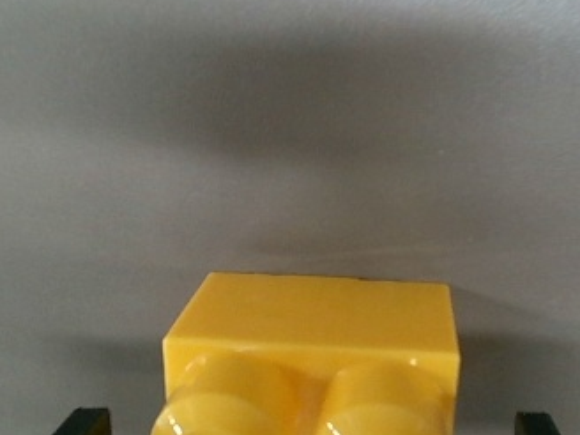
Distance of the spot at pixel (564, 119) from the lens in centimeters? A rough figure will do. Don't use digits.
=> sixteen centimetres
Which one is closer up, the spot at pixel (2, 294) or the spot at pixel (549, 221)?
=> the spot at pixel (549, 221)
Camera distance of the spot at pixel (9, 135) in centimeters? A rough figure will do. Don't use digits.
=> eighteen centimetres
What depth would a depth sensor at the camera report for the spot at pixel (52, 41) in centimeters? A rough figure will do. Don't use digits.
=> seventeen centimetres
